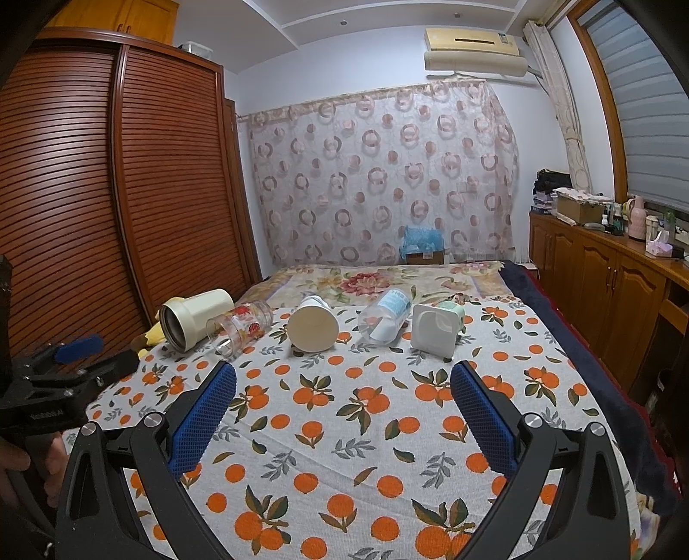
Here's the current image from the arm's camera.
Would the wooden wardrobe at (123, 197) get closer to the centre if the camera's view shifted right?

No.

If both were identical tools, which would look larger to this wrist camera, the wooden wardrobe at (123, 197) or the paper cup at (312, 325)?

The paper cup.

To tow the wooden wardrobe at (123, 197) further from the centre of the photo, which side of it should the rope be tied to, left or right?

Left.

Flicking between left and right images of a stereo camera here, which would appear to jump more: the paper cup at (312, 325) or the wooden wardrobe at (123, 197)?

The paper cup.

